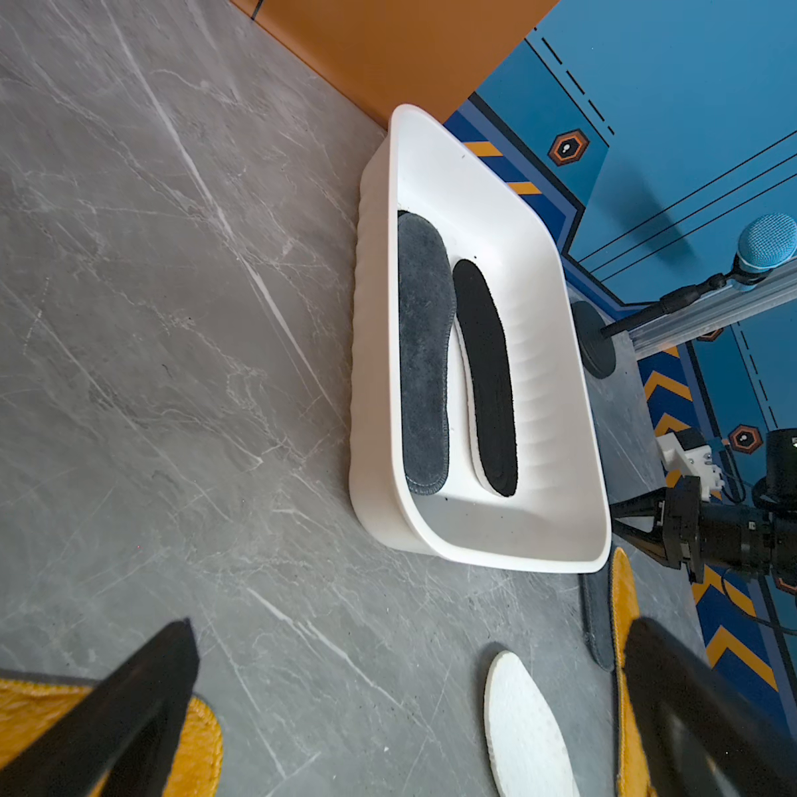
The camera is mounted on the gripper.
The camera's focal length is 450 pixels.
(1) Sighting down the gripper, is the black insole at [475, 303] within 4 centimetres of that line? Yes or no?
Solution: No.
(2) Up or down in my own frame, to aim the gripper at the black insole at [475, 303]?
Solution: down
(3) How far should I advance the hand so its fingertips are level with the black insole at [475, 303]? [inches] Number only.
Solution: 15.1
